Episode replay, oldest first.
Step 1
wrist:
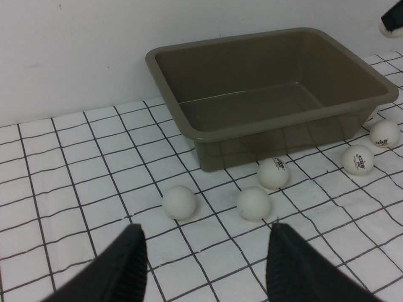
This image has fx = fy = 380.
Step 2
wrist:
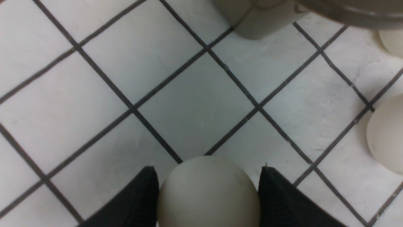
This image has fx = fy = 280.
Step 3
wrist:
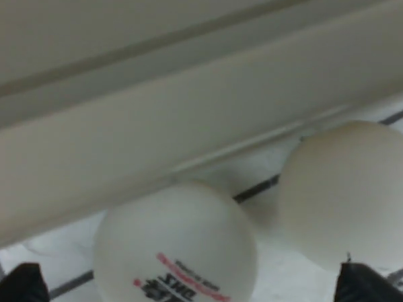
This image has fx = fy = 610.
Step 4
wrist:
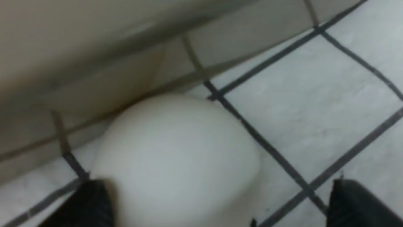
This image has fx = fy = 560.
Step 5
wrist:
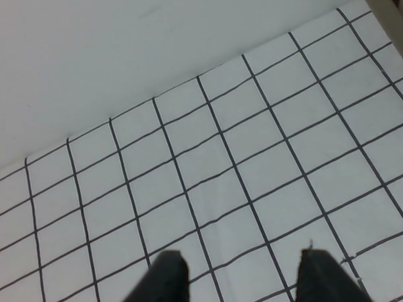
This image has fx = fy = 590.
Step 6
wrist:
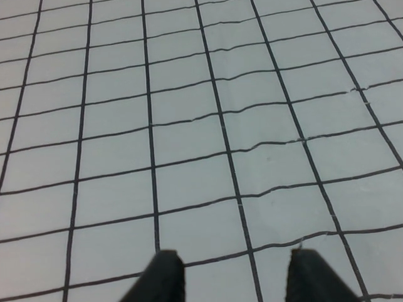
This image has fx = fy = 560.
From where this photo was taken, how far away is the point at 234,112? Around 38.1 centimetres.
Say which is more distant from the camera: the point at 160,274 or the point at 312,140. The point at 312,140, I'd say.
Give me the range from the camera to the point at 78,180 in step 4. Estimated at 15.2 centimetres.
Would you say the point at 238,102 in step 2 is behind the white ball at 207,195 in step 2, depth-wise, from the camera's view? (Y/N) Y
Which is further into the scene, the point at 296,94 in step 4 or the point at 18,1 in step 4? That would be the point at 296,94 in step 4.
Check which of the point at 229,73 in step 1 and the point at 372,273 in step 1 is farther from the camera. The more distant is the point at 229,73 in step 1.
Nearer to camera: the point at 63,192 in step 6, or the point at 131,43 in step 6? The point at 63,192 in step 6.
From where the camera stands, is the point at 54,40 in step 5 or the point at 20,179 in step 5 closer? I'd say the point at 54,40 in step 5.
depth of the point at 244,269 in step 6 Roughly 28.5 centimetres from the viewpoint.
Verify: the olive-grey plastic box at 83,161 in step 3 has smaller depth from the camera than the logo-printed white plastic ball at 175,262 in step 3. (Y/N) Y
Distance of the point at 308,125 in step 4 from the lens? About 17.4 centimetres.
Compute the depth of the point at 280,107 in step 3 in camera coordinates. 9.0 centimetres from the camera.
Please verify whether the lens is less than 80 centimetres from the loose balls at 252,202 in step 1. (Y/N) Y
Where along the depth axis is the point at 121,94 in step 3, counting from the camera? That's 8.8 centimetres.
